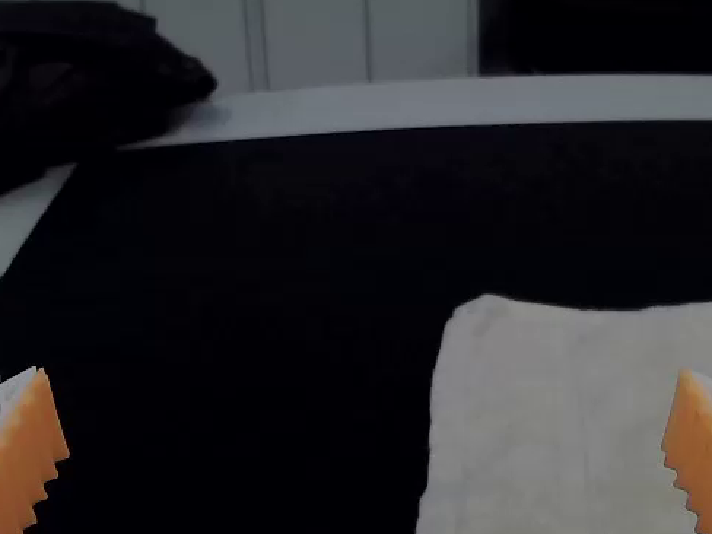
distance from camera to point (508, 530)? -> ~34.5cm
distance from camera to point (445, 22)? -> ~337.0cm
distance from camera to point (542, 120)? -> ~91.6cm
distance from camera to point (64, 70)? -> ~81.7cm
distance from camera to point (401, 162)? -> ~77.3cm
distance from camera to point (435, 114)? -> ~94.2cm
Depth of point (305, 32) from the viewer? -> ~336.9cm
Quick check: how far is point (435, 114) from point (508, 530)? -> ~66.9cm
